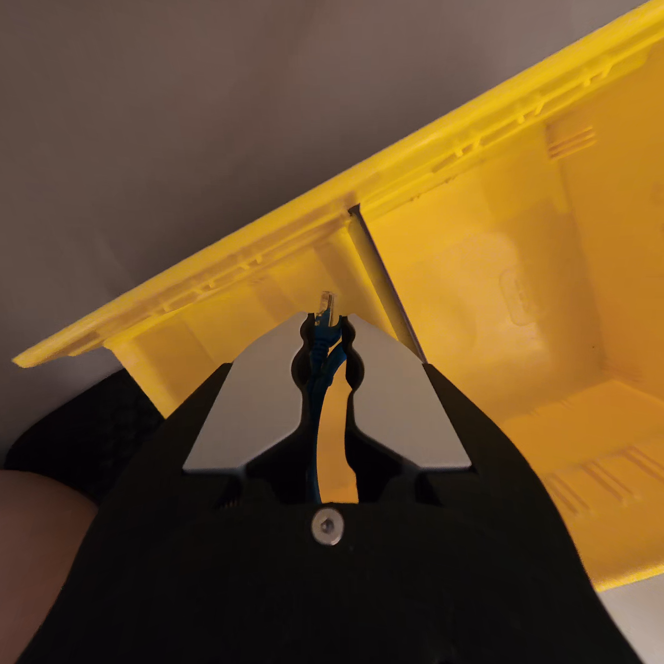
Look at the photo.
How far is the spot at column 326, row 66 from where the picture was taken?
Estimated at 0.162 m.
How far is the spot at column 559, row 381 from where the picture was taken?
Estimated at 0.212 m.
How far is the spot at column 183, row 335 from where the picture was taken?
Estimated at 0.189 m.
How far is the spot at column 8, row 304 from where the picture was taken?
Estimated at 0.200 m.
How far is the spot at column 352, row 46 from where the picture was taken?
Estimated at 0.160 m.
